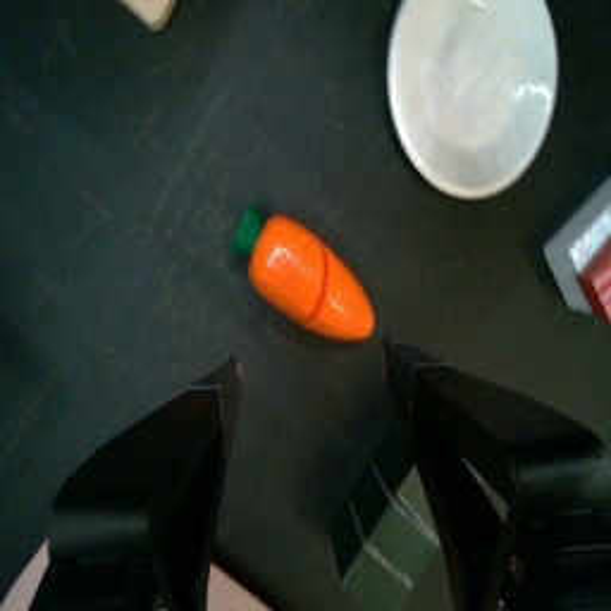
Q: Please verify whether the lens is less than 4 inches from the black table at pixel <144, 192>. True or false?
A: False
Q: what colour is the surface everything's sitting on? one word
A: black
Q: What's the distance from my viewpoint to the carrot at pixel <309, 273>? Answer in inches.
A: Roughly 7.3 inches
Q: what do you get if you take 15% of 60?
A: 15% of 60 is 9.
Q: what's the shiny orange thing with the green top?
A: a toy carrot
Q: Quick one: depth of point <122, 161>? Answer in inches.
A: Roughly 7.9 inches
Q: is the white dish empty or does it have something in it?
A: empty
